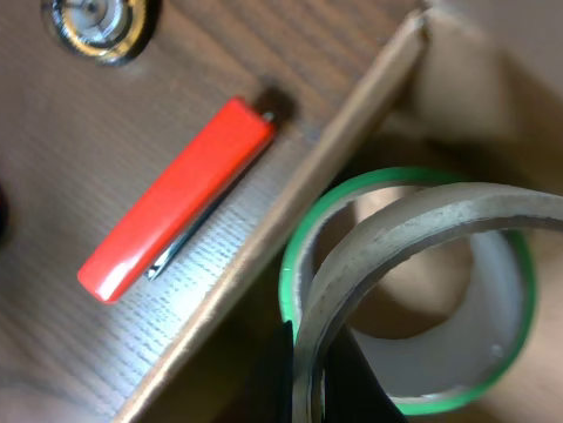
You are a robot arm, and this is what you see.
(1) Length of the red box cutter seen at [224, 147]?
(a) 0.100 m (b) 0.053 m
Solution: (a)
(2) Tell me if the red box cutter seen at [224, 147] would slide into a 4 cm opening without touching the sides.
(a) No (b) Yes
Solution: (b)
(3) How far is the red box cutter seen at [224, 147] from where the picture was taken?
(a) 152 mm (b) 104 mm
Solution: (a)
